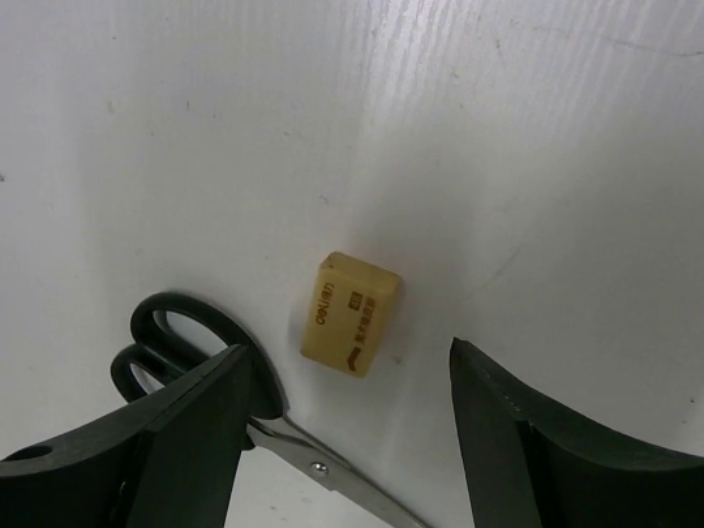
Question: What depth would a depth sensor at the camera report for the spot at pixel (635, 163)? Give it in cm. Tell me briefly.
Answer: Roughly 12.0 cm.

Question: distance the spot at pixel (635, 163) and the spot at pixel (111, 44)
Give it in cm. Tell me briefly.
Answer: 14.6 cm

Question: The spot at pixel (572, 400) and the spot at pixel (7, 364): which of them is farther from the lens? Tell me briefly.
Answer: The spot at pixel (7, 364) is more distant.

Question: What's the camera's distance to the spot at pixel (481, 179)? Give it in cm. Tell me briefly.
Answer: The spot at pixel (481, 179) sits about 13.4 cm away.

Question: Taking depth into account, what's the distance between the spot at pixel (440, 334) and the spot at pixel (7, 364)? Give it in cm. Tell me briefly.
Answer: About 19.9 cm, straight-line.

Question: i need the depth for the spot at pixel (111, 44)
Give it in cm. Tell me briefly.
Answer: Its depth is about 15.2 cm.

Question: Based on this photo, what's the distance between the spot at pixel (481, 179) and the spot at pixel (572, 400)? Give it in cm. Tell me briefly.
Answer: Roughly 7.3 cm in a straight line.

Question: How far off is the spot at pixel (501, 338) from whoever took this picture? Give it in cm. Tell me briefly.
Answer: 15.0 cm, roughly.

